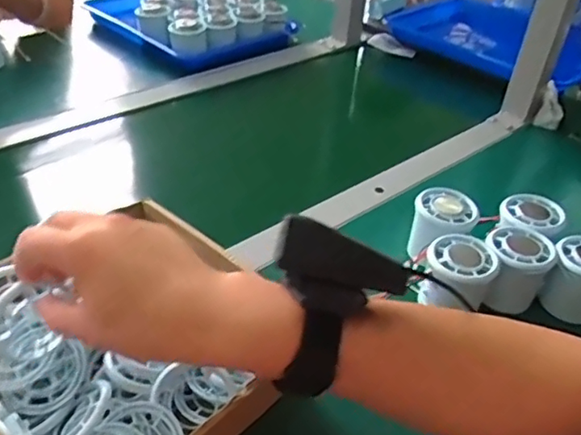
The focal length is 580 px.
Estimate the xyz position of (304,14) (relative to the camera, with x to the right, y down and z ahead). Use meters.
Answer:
(0.029, -0.433, 1.240)

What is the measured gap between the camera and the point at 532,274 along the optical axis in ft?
1.585

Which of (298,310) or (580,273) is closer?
(298,310)

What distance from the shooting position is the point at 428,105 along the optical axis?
99.6 centimetres

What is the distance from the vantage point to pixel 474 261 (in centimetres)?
47.7

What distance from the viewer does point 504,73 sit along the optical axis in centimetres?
84.2

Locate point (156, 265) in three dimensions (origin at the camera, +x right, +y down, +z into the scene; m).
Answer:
(-0.072, 0.026, 0.309)

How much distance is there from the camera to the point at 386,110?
1066 millimetres

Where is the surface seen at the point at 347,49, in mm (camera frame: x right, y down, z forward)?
(96, -286, 990)

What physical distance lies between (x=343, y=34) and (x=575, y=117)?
38.5 centimetres

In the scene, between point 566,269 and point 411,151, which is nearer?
point 566,269

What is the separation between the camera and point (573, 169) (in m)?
0.759

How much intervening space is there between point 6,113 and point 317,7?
0.674 meters

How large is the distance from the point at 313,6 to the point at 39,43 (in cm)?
54.6

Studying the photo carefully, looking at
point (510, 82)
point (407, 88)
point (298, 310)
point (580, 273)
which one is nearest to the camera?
point (298, 310)

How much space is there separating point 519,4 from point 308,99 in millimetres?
419

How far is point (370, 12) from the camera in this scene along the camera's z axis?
1036 mm

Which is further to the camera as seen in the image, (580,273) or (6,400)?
(580,273)

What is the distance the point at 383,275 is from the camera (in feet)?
0.996

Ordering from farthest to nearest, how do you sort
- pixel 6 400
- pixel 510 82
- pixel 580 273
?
pixel 510 82, pixel 580 273, pixel 6 400

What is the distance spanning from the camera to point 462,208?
53.4cm

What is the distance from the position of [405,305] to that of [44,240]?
20.3 centimetres
